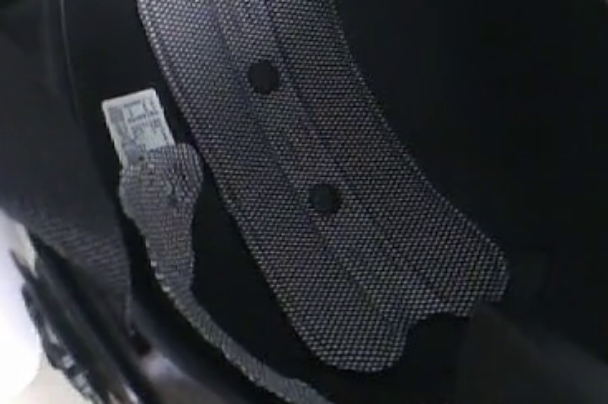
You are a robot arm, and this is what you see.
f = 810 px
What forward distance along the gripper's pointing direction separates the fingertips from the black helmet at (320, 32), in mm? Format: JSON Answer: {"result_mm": 199}
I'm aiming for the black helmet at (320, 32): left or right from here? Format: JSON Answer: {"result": "right"}
